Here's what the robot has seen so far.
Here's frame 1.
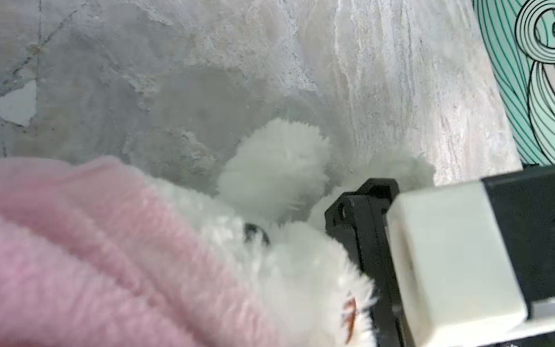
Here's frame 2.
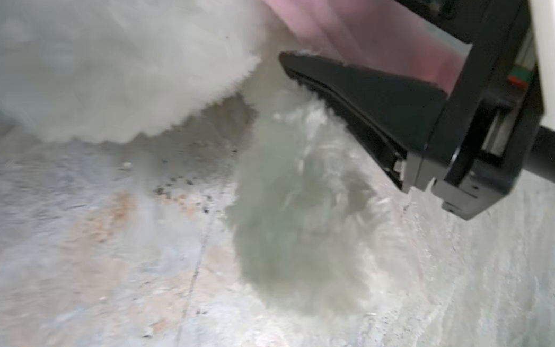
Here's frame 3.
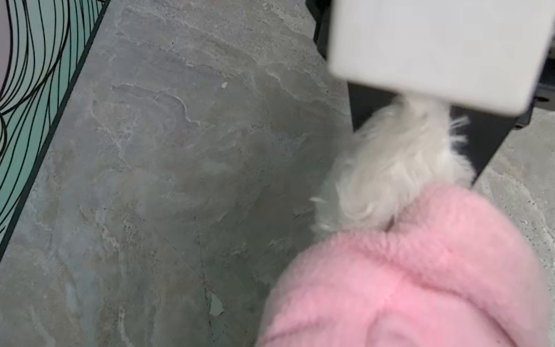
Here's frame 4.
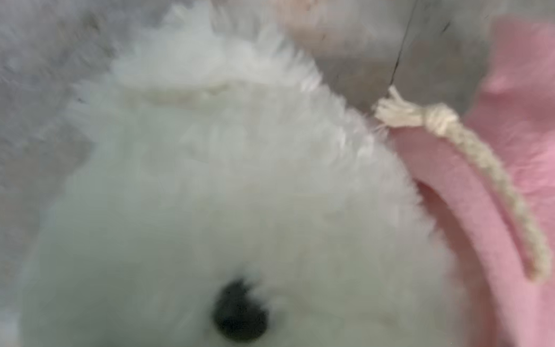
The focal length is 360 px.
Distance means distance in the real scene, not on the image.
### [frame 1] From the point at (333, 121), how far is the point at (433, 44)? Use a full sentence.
The distance from the point at (333, 121) to the point at (433, 44) is 21.8 centimeters.

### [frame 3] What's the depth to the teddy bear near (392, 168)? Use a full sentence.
The estimated depth of the teddy bear near (392, 168) from the camera is 10.2 centimeters.

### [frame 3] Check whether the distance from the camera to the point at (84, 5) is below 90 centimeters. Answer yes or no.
Yes

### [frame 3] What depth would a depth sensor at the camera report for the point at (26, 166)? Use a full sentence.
The depth of the point at (26, 166) is 57.0 centimeters.

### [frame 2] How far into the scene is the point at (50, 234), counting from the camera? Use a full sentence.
The distance between the camera and the point at (50, 234) comes out to 18.5 centimeters.

